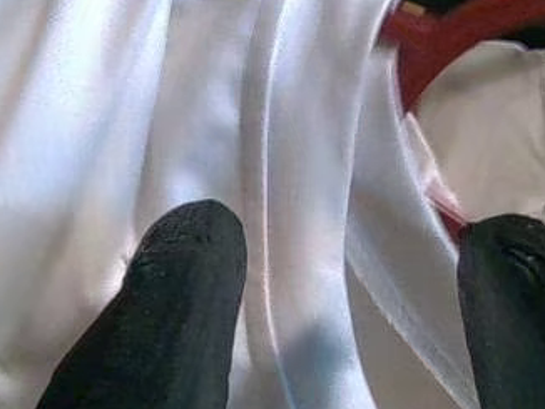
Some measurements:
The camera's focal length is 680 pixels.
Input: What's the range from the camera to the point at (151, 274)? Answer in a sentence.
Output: The point at (151, 274) sits about 3.0 inches away.
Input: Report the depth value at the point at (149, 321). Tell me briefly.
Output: Looks like 2.7 inches.
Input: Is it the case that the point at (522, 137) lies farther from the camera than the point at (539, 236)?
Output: yes
